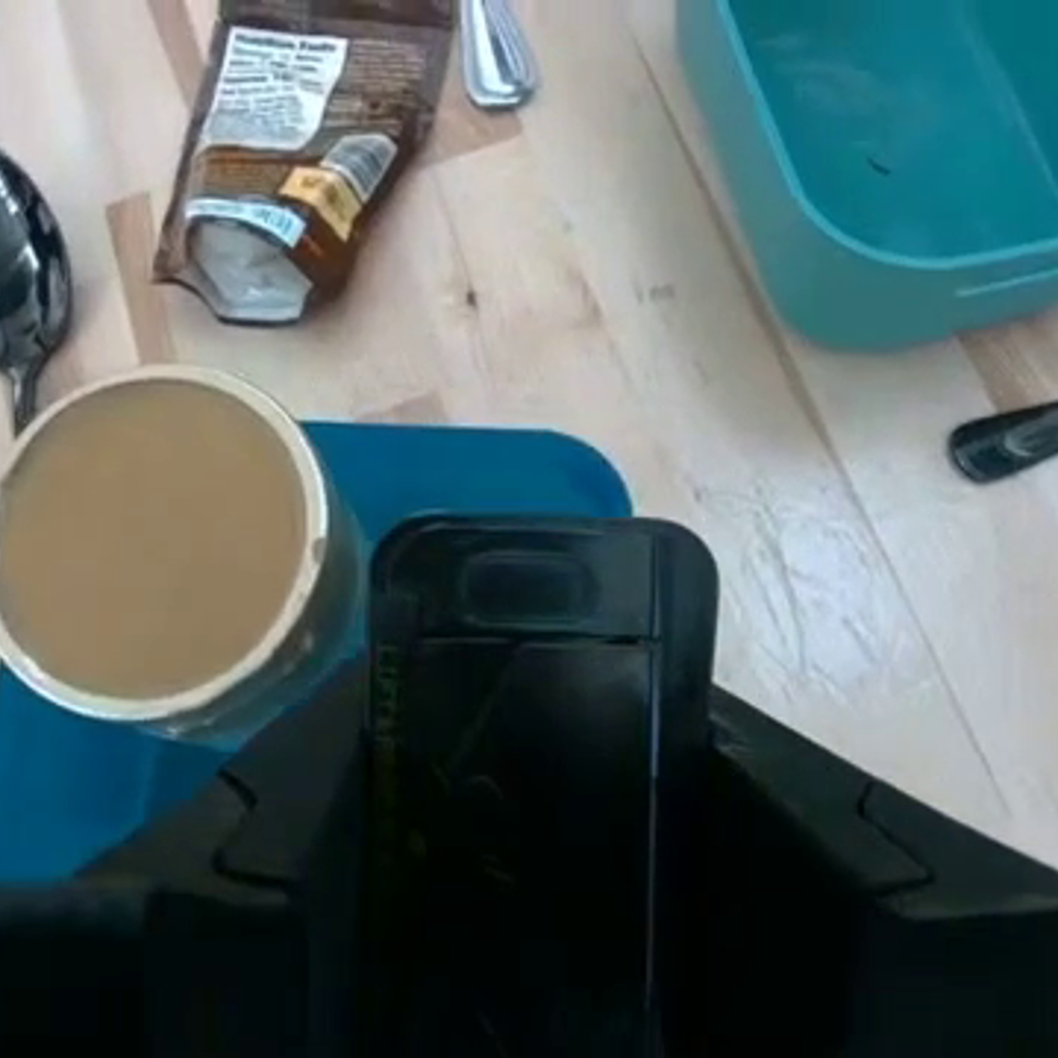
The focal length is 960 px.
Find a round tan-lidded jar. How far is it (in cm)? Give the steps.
Pixel: (168, 542)
Endpoints: (131, 720), (215, 371)
Apparent span = sqrt((215 - 131)**2 + (720 - 371)**2) = 359 px
Physical span ~ 5.6 cm
Depth = focal length * physical span / apparent span = 960 * 5.6 / 359 = 15.0 cm
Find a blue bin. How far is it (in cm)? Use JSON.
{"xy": [959, 148], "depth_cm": 27.1}
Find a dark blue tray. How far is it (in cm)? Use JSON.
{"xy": [77, 777], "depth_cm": 21.7}
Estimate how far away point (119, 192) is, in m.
0.306
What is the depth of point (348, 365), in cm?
27.8
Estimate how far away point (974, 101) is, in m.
0.275
